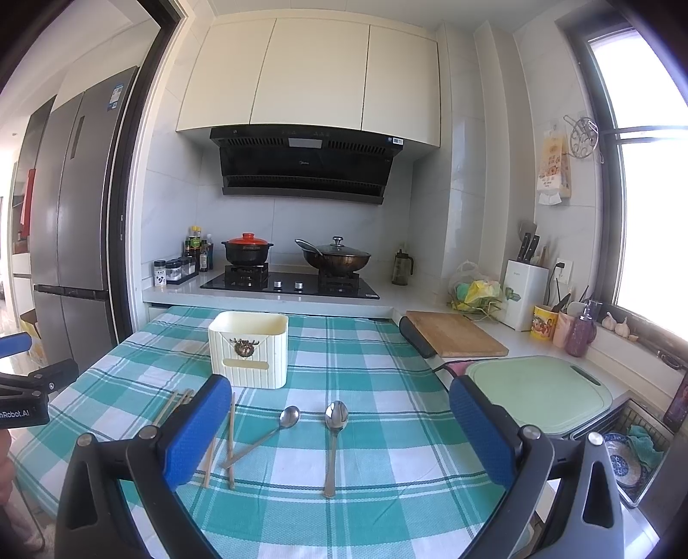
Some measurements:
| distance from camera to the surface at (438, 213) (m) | 1.10 |
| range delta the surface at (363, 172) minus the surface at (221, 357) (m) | 0.76 |
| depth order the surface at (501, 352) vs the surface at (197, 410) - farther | surface at (501, 352) |
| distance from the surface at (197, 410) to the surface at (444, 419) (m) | 0.49 |
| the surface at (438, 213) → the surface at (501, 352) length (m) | 0.73 |
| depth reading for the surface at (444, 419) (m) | 0.45 |
